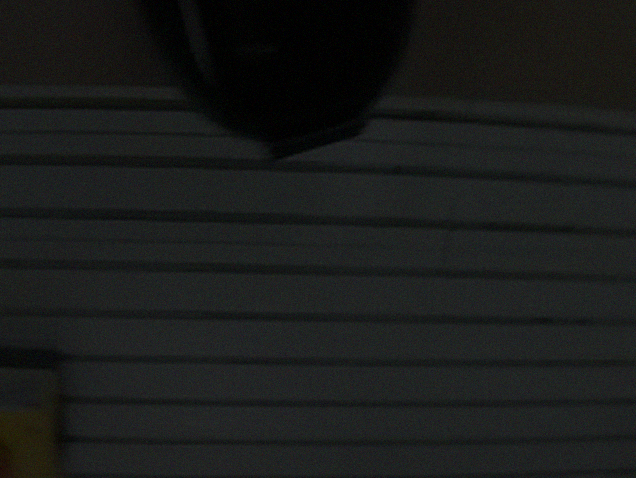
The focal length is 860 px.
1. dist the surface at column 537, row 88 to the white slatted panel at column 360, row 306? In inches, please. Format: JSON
{"result_in": 8.6}
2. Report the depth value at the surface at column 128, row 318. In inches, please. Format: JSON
{"result_in": 18.6}
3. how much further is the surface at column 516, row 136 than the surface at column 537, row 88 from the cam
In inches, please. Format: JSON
{"result_in": 6.0}
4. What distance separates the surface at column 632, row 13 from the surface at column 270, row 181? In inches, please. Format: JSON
{"result_in": 8.5}
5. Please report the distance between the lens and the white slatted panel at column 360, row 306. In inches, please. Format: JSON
{"result_in": 19.0}
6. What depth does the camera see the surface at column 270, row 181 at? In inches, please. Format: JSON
{"result_in": 17.5}
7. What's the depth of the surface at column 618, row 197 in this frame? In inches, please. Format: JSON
{"result_in": 18.3}
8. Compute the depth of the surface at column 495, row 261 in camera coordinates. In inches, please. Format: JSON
{"result_in": 18.8}
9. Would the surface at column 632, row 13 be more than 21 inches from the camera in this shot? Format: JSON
{"result": false}
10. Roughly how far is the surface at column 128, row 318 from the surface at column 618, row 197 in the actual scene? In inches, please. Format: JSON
{"result_in": 11.2}
